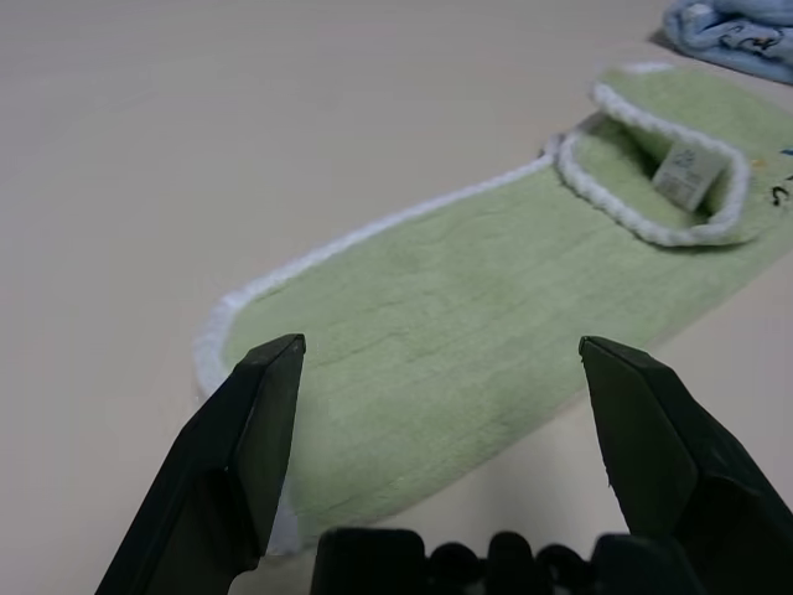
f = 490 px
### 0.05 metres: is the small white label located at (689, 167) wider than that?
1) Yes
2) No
2)

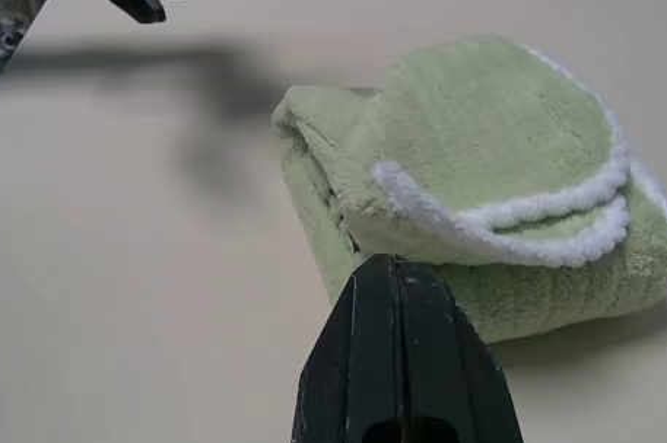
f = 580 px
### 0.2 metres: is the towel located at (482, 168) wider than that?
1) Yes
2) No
2)

